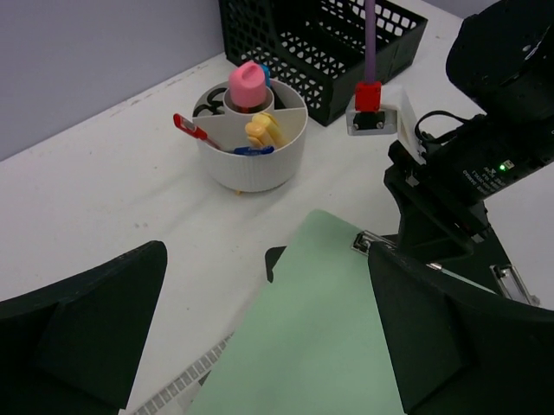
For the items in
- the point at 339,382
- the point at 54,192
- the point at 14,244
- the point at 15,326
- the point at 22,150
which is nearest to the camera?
the point at 15,326

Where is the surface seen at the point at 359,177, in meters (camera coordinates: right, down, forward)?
(0.117, -0.050, 0.494)

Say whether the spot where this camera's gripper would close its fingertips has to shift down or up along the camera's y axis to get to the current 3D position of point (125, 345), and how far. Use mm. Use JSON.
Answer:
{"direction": "down", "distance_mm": 29}

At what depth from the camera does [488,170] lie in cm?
25.0

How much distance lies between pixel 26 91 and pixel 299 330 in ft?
1.600

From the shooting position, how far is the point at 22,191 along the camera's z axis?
472mm

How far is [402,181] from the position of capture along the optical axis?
0.273m

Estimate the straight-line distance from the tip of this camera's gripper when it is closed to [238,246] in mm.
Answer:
287

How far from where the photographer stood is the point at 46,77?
47.2cm

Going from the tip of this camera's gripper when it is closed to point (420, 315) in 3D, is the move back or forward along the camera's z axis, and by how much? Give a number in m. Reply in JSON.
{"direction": "back", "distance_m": 0.053}

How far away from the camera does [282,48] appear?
0.513 m

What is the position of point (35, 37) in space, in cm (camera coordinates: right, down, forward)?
(-31.8, -22.7, 43.5)

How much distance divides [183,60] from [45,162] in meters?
0.287

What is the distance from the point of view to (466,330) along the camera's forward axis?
7.3cm

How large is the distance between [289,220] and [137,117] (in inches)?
12.48

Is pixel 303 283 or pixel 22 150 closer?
pixel 303 283

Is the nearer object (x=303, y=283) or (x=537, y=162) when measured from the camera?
(x=537, y=162)

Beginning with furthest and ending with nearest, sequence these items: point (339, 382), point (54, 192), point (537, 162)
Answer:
point (54, 192), point (339, 382), point (537, 162)

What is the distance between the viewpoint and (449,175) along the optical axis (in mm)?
265

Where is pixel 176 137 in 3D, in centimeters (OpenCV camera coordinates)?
(-16.3, -11.7, 53.2)

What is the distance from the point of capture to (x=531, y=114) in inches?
8.23

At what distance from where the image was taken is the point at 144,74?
1.881 feet

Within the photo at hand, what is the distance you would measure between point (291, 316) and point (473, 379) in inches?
12.24

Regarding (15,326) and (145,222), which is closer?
(15,326)

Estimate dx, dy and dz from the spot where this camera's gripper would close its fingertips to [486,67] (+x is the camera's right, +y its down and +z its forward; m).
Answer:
(0.126, -0.101, 0.045)

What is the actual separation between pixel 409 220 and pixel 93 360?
0.270 meters

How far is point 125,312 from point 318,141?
458mm
